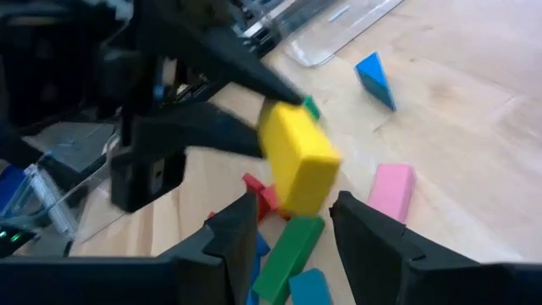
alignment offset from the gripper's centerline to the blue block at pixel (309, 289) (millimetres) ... right 14, then down 97
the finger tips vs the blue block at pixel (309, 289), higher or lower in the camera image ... higher
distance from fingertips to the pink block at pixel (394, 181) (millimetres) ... 122
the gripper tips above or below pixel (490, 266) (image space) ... above
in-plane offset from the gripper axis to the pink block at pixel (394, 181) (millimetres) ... right 78, then down 35
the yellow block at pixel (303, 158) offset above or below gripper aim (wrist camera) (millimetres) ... up 23
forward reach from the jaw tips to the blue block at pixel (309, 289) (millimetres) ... 47
